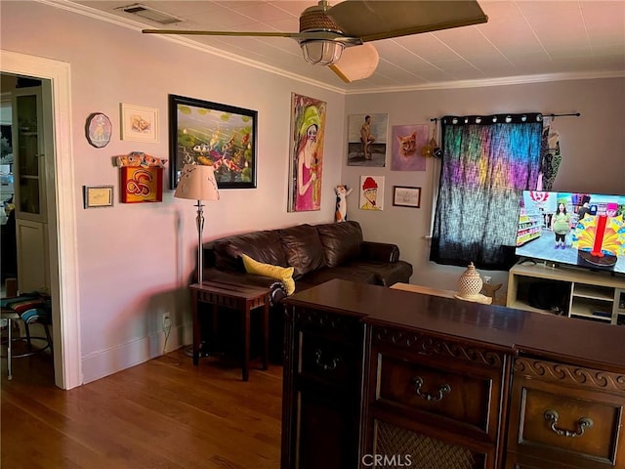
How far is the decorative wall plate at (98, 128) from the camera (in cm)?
321.9
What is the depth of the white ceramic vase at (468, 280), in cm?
359.8
